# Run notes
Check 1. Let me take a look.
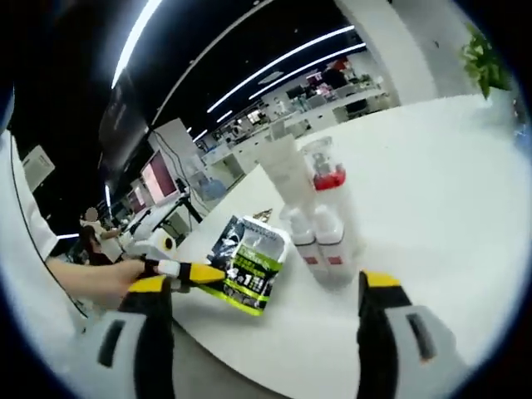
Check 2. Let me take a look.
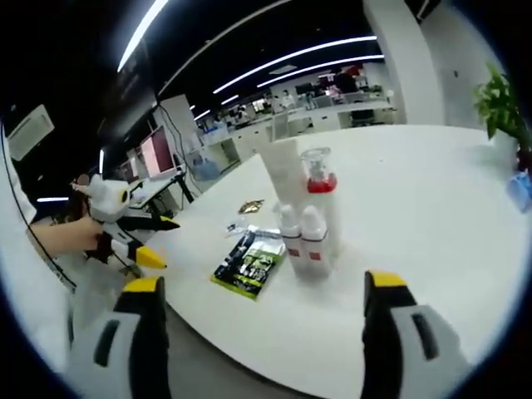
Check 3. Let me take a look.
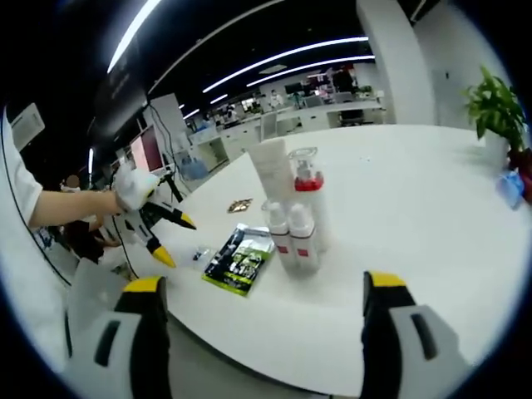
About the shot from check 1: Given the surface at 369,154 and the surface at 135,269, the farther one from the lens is the surface at 369,154.
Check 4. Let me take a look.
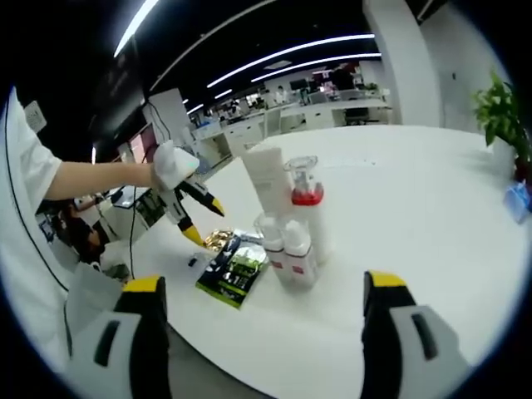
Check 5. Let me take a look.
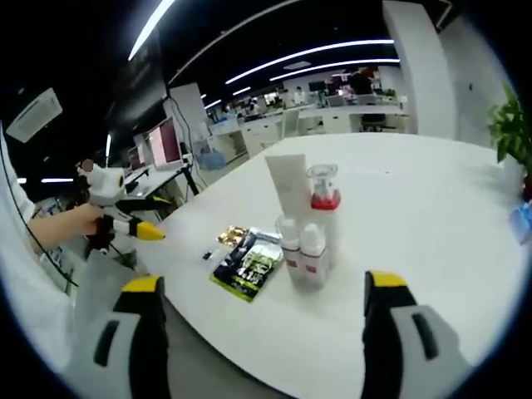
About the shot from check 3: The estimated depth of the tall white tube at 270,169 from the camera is 0.241 metres.
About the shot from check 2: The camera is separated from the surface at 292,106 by 4.713 metres.
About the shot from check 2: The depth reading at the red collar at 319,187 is 0.212 metres.
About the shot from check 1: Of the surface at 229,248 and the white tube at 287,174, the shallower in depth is the white tube at 287,174.
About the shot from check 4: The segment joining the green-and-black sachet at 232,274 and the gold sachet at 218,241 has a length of 0.117 metres.
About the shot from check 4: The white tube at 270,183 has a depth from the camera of 0.221 metres.
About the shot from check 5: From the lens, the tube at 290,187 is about 0.235 metres away.
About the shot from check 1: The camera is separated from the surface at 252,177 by 0.873 metres.
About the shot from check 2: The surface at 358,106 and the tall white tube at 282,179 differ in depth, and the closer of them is the tall white tube at 282,179.
